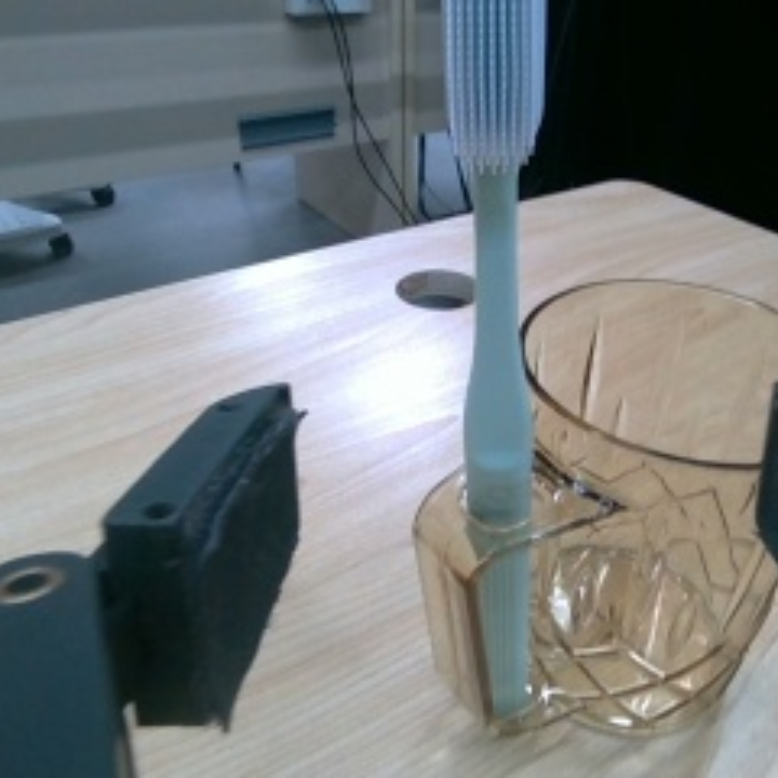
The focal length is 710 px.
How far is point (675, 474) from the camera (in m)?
0.13
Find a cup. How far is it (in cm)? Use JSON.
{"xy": [662, 358], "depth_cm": 19.9}
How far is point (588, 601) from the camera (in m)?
0.16
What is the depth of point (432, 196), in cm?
188.2
